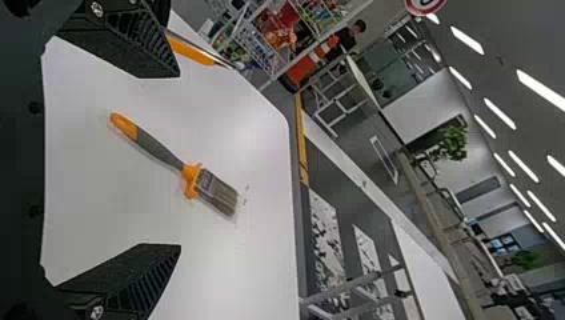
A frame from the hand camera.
[request] Depth-wise, the spot at pixel x=452, y=103 or the brush at x=160, y=152: which comes first?
[reply] the brush at x=160, y=152
[request] Of the two, the spot at pixel x=201, y=254 and the spot at pixel x=65, y=235, which one is farther back?
[reply] the spot at pixel x=201, y=254
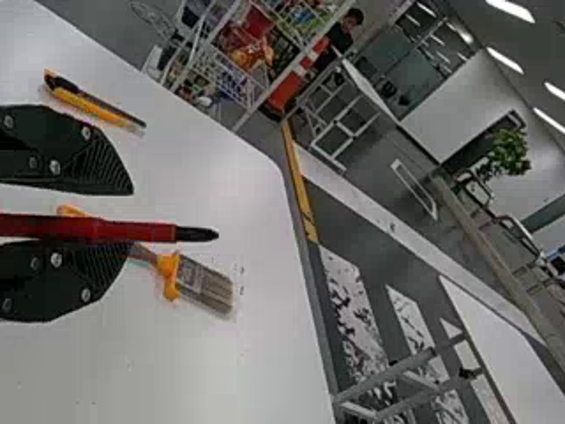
[request] Depth-wise, the spot at pixel x=43, y=136 or the spot at pixel x=461, y=271: which comes first?
[reply] the spot at pixel x=43, y=136
[request] Of the two, the spot at pixel x=525, y=380 and the spot at pixel x=444, y=246, which one is farther back?
[reply] the spot at pixel x=444, y=246
